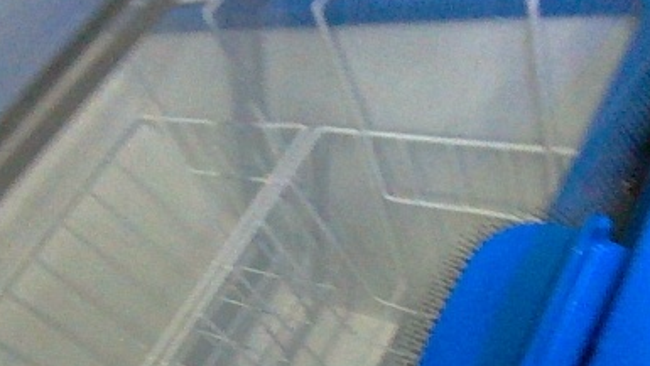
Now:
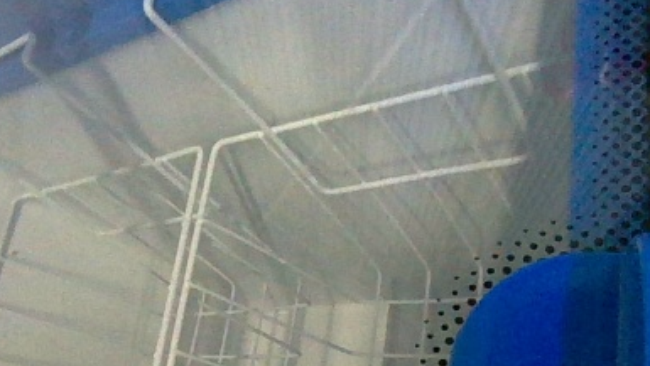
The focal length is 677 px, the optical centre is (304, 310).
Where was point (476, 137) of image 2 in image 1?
[516, 193]
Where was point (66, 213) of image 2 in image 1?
[170, 143]
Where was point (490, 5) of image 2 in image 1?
[556, 96]
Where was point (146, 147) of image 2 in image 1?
[263, 111]
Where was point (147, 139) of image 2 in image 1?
[267, 105]
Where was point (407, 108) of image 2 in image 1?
[473, 152]
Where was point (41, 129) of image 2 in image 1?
[187, 67]
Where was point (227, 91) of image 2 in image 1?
[345, 90]
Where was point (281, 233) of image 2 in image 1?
[336, 222]
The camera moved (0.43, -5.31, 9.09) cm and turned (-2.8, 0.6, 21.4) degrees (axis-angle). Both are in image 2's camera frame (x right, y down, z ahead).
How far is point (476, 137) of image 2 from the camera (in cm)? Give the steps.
In image 1: (516, 193)
Lens distortion: small
Corrected for the turn = (516, 193) rotated by (2.8, -0.6, -21.4) degrees = (447, 91)
Disparity in y = 91 − 137 = -46 px
Pixels from centre = 91 − 310 = -219 px
Depth = (focal length × move down − pixels from centre × move ahead) / disparity = (677 × (-5.31) − (-219) × 9.09) / (-46) = (-3594.87 − (-1990.71)) / (-46) = -1604.16 / (-46) = 34.9 cm
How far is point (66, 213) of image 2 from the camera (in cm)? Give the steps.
In image 1: (170, 143)
Lens distortion: small
Corrected for the turn = (170, 143) rotated by (2.8, -0.6, -21.4) degrees = (103, 171)
Disparity in y = 171 − 213 = -42 px
Pixels from centre = 171 − 310 = -139 px
Depth = (focal length × move down − pixels from centre × move ahead) / disparity = (677 × (-5.31) − (-139) × 9.09) / (-42) = (-3594.87 − (-1263.51)) / (-42) = -2331.36 / (-42) = 55.5 cm
